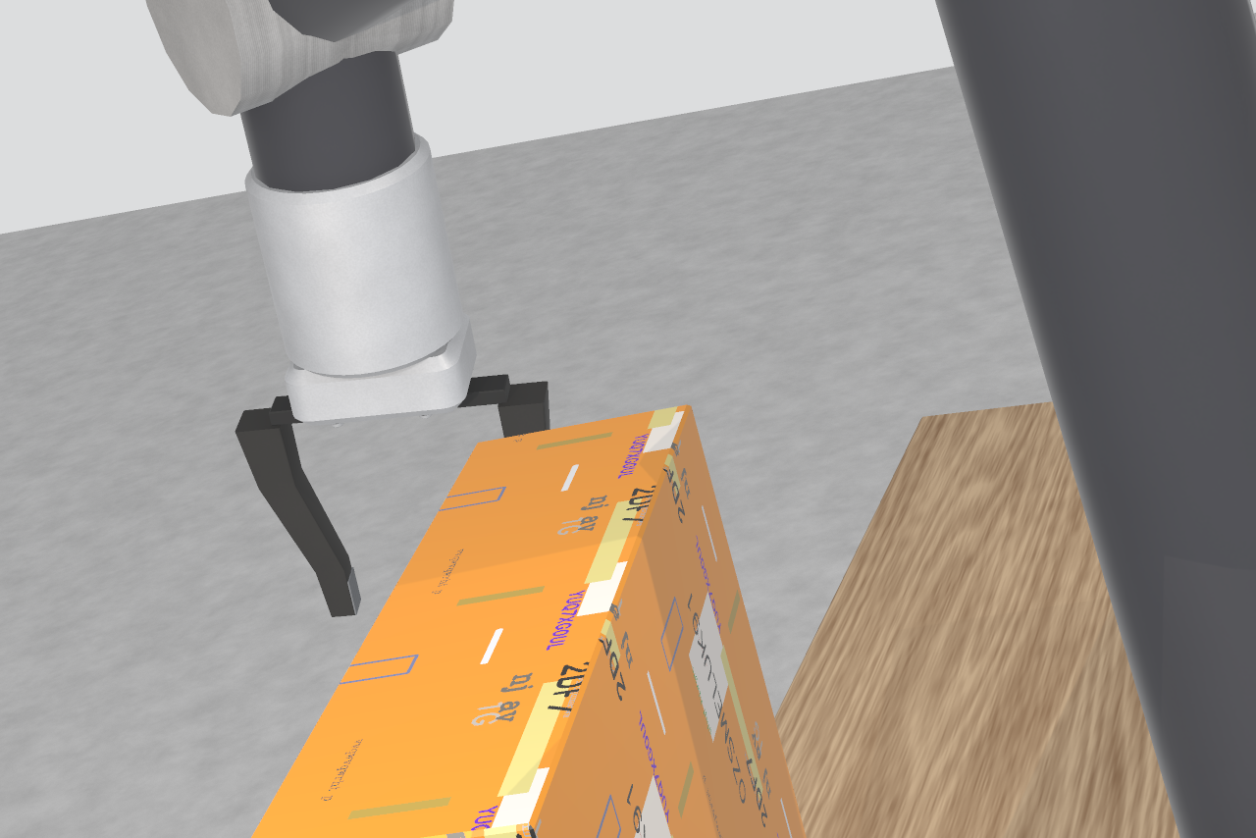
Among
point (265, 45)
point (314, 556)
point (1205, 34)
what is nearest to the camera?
point (1205, 34)

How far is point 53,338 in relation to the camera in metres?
4.908

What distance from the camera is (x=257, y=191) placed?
81.9 centimetres

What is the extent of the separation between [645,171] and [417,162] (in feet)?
13.559

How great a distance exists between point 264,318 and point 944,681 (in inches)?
147.51

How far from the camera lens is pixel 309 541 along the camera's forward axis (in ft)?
2.985

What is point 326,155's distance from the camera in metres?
0.801

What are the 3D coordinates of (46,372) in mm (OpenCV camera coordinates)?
(-1179, -94, 4662)

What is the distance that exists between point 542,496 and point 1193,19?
17.1 centimetres

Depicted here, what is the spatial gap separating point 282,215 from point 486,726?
435 mm

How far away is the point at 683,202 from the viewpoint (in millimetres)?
4613

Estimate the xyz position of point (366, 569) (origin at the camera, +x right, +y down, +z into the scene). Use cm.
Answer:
(-36.7, 21.2, 323.1)

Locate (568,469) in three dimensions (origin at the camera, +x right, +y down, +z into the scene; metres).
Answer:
(-0.013, 0.011, 0.516)

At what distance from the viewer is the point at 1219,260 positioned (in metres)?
0.444

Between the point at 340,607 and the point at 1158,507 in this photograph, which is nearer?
the point at 1158,507

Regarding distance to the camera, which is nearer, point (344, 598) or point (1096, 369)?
point (1096, 369)

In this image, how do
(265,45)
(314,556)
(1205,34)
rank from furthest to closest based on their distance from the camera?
(314,556) → (265,45) → (1205,34)

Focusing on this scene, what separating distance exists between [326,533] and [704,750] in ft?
1.452

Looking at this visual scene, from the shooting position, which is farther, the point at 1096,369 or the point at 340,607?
the point at 340,607

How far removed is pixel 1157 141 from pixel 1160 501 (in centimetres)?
7.4

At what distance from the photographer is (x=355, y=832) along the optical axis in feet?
1.261

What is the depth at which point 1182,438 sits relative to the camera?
455 millimetres

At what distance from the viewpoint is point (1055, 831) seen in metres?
0.855
